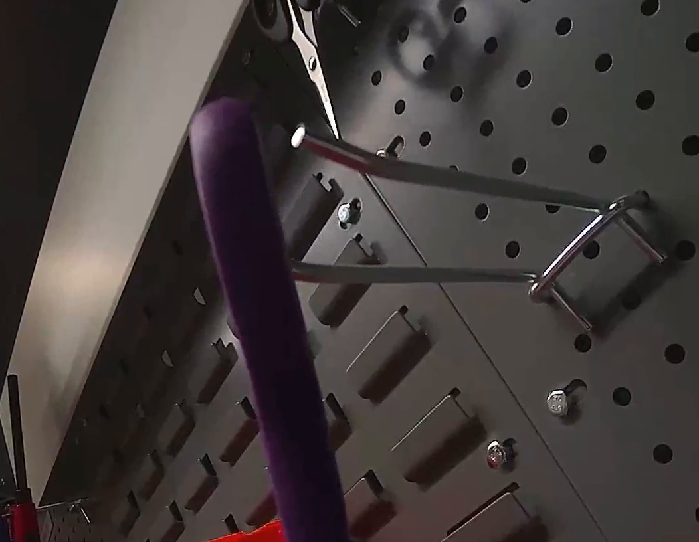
(1) I'd like to know which is nearer the camera: the spot at pixel <121, 525> or the double-prong metal hook at pixel <470, 186>.
(1) the double-prong metal hook at pixel <470, 186> (2) the spot at pixel <121, 525>
Solution: 1
(2) Order the spot at pixel <682, 101> and the spot at pixel <82, 416> by distance to the camera: which is closest?
(1) the spot at pixel <82, 416> (2) the spot at pixel <682, 101>
Solution: 2
(3) Estimate depth: the spot at pixel <170, 449>.
(1) 19.5 in (2) 65.5 in (3) 35.7 in
Solution: 1
(4) Estimate the true distance between the spot at pixel <222, 369> and the double-prong metal hook at pixel <470, 186>.
(1) 3.7 in (2) 6.6 in (3) 11.9 in
Solution: 3
(5) dist the spot at pixel <170, 449> to the spot at pixel <454, 491>?
(1) 11.2 in (2) 44.1 in (3) 22.2 in
Solution: 1
(6) Judging from the image, how far is the spot at pixel <82, 416> from the spot at pixel <682, 101>?
(1) 24.5 in (2) 12.0 in
Solution: 1
(7) What's the length of the vector from the spot at pixel <264, 68> to the spot at pixel <121, 525>?
(1) 16.5 in (2) 35.9 in
Solution: 1
(8) How much distance separates the camera from the spot at pixel <264, 68>?
(1) 16.6 in (2) 8.4 in
Solution: 1
